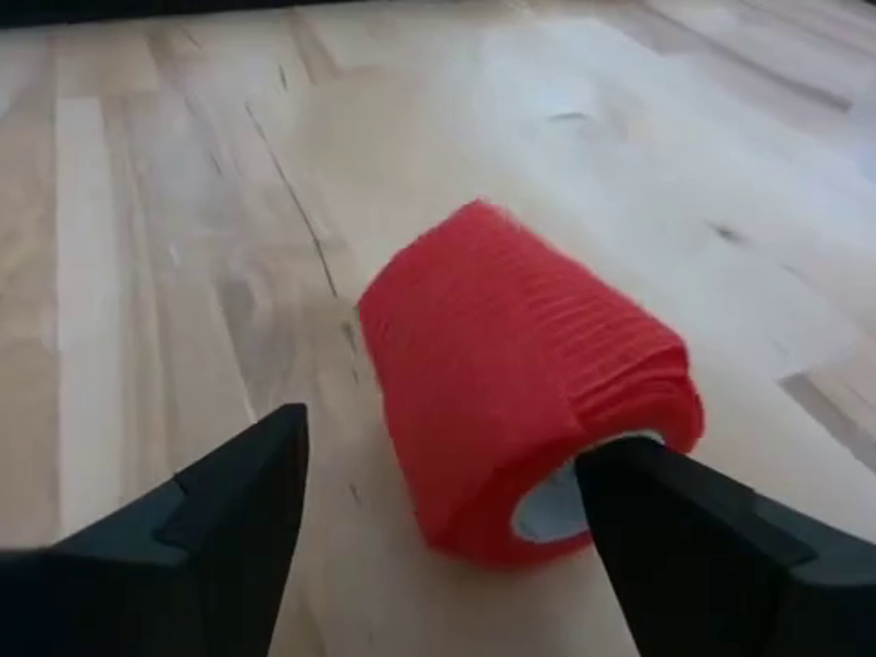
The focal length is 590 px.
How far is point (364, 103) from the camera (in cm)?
26.5
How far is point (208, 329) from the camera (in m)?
0.162
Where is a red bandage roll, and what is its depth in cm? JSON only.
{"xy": [524, 411], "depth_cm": 8.8}
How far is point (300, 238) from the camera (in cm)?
19.3
